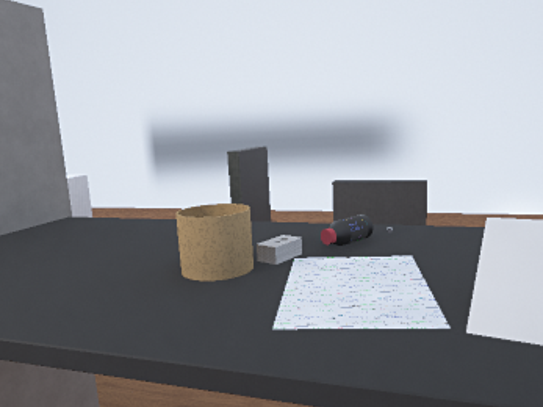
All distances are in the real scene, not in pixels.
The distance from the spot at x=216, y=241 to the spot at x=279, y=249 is 12.9 cm.
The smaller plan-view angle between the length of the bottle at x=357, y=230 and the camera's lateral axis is 40 deg.
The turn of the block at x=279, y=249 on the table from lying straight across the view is 50 deg.
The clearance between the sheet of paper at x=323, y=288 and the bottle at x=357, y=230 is 4.8 cm.
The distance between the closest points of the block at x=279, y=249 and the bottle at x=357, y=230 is 5.0 cm.
